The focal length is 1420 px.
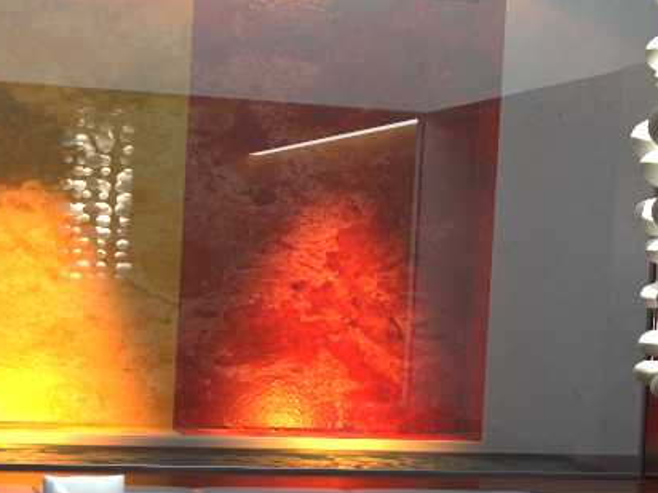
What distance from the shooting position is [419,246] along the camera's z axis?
793 cm

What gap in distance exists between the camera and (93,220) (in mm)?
7341

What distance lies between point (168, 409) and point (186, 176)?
1245 millimetres

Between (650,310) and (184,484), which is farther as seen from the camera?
(650,310)

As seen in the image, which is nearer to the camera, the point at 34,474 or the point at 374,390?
the point at 34,474

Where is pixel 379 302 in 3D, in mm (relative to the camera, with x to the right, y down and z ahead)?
(271, 309, 7860)

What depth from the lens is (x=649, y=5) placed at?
8.37 m

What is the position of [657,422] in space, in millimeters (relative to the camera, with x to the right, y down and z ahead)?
(1843, 999, 8269)

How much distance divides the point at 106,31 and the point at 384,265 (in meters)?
1.98

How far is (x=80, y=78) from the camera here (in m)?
7.32

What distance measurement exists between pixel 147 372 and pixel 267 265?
0.87 metres

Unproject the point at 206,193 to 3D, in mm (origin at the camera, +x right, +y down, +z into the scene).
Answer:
(-651, -281, 7541)

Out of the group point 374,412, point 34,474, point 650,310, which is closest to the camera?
point 34,474

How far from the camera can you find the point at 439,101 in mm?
7968

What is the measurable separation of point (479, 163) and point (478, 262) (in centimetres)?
55

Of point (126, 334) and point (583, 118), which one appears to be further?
point (583, 118)

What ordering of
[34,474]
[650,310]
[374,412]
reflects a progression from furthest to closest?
[650,310] → [374,412] → [34,474]

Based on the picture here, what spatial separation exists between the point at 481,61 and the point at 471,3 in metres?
0.32

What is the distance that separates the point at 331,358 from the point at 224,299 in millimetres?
687

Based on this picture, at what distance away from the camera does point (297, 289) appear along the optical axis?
25.3ft

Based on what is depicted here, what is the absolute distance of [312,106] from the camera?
25.4ft

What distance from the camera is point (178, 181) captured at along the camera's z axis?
295 inches

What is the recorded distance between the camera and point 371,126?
25.7 feet
